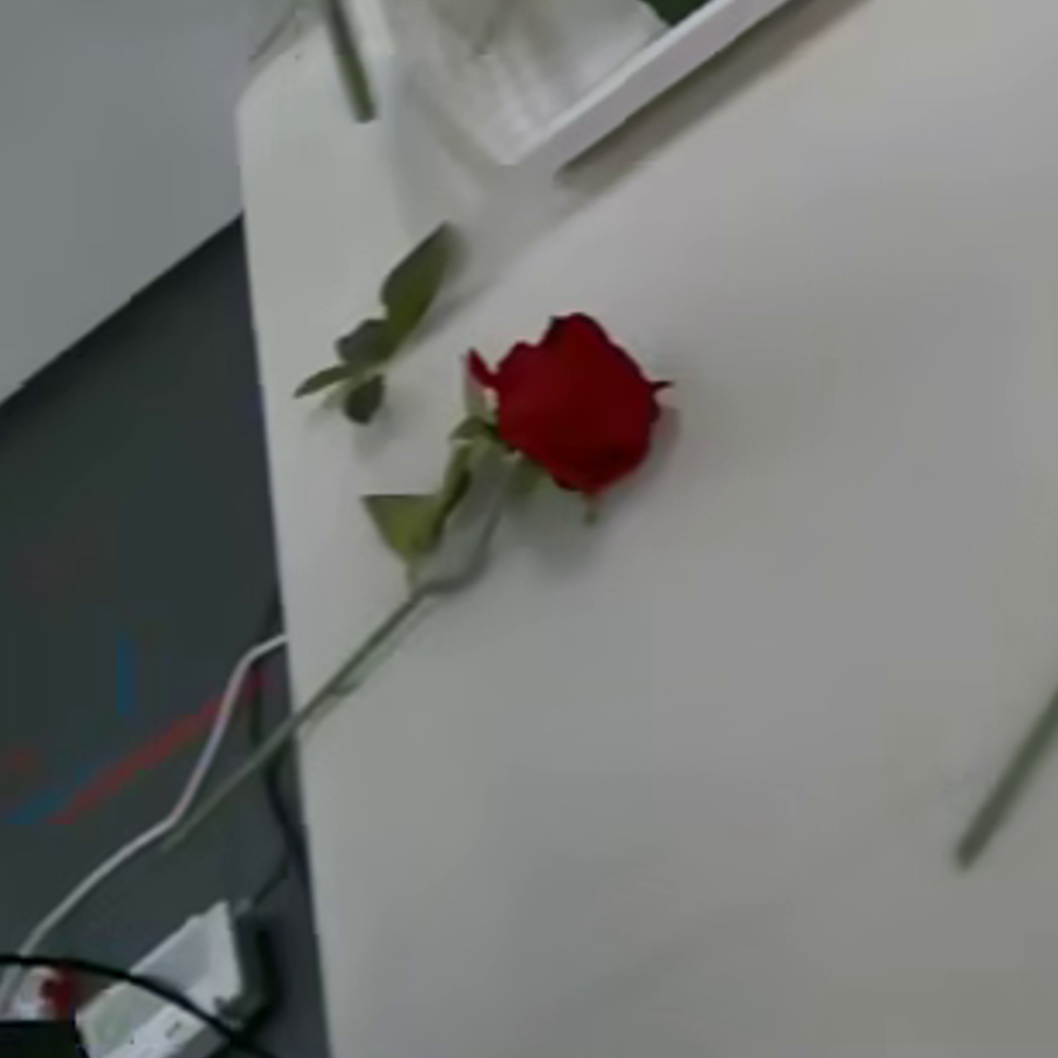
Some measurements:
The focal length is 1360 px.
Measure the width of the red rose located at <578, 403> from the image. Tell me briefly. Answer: The red rose located at <578, 403> measures 7.3 cm across.
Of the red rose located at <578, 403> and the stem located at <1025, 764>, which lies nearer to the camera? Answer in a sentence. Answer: In this photo, of the red rose located at <578, 403> and the stem located at <1025, 764>, the one closer to the camera is the stem.
